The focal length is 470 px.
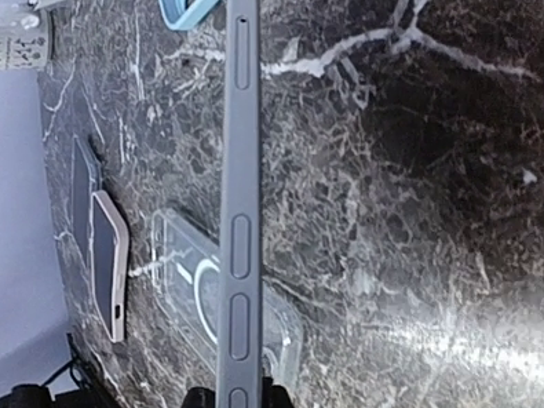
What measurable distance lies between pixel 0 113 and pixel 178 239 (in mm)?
601

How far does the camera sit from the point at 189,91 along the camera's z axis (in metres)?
0.262

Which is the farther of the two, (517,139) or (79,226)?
(79,226)

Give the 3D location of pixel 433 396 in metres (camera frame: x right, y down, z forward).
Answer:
(0.058, 0.069, 0.153)

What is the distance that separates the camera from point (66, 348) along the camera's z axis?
2.584 ft

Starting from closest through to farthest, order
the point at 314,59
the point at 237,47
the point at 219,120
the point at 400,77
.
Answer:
the point at 237,47 < the point at 400,77 < the point at 314,59 < the point at 219,120

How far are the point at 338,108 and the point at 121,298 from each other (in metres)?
0.319

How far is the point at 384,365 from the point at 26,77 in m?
0.788

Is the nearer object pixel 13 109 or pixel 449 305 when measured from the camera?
pixel 449 305

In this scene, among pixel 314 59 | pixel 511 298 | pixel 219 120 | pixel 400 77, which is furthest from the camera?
pixel 219 120

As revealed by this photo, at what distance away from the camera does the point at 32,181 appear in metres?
0.748

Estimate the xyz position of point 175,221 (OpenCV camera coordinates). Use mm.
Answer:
(-62, 11, 300)

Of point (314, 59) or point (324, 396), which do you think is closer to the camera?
point (314, 59)

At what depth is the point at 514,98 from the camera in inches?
4.52

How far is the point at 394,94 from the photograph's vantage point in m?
0.149

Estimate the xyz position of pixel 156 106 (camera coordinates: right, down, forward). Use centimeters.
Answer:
(-7.7, -6.5, 30.3)

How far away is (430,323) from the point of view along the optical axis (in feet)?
0.496

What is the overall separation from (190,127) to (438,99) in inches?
6.47

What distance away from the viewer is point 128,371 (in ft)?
1.543

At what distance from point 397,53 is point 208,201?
0.150 m

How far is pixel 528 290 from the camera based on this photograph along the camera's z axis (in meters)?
0.121

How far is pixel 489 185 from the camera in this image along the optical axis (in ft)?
0.414

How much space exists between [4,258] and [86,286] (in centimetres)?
26.5
